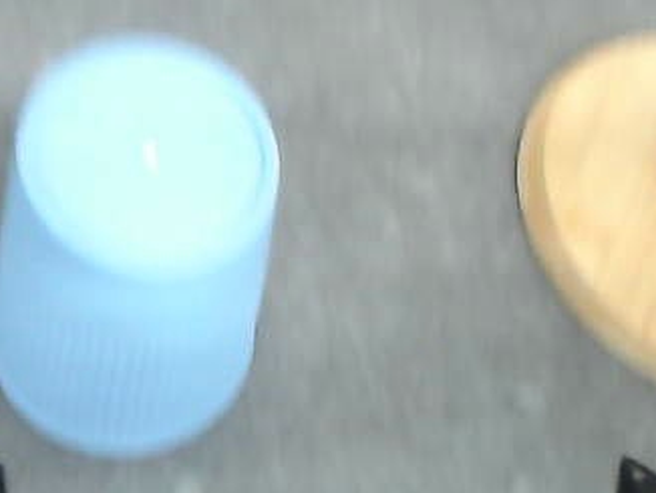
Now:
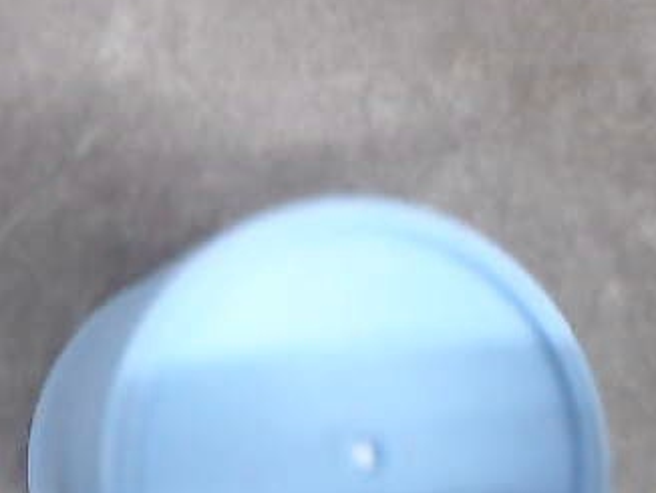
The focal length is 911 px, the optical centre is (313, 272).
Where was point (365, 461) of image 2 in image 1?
[153, 160]
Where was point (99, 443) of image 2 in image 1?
[20, 148]
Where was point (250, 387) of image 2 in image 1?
[95, 127]
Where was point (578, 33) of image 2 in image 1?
[359, 62]
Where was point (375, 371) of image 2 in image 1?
[158, 123]
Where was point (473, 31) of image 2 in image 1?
[286, 62]
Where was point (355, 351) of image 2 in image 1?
[148, 114]
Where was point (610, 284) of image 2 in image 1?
[390, 216]
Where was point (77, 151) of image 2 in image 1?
hidden
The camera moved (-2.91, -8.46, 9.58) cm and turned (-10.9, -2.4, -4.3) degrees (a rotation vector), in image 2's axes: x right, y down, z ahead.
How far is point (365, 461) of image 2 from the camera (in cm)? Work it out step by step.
Same point in image 1: (153, 160)
Lens distortion: small
Corrected for the turn = (153, 160) rotated by (10.9, 2.4, 4.3) degrees = (202, -32)
Parallax in y = -32 - 461 = -493 px
Pixels from centre = -32 - 272 = -304 px
Depth = (focal length · move down - pixels from centre · move ahead) / parallax = (911 · (-8.46) - (-304) · 9.58) / (-493) = (-7707.06 - (-2912.32)) / (-493) = -4794.74 / (-493) = 9.7 cm
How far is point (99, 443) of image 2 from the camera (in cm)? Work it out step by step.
Same point in image 1: (20, 148)
Lens distortion: small
Corrected for the turn = (20, 148) rotated by (10.9, 2.4, 4.3) degrees = (66, -54)
Parallax in y = -54 - 443 = -497 px
Pixels from centre = -54 - 272 = -326 px
Depth = (focal length · move down - pixels from centre · move ahead) / parallax = (911 · (-8.46) - (-326) · 9.58) / (-497) = (-7707.06 - (-3123.08)) / (-497) = -4583.98 / (-497) = 9.2 cm
